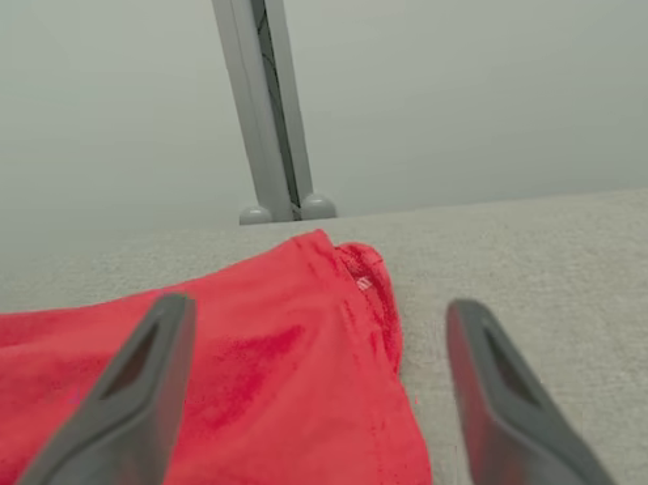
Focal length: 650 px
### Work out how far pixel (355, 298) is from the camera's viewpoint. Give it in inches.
10.9 inches

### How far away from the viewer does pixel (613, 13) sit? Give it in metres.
0.590 metres

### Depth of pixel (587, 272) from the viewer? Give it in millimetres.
303 millimetres

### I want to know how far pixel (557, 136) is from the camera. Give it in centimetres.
65.2 centimetres

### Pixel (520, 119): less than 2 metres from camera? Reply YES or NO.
YES

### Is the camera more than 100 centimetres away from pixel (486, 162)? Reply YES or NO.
NO

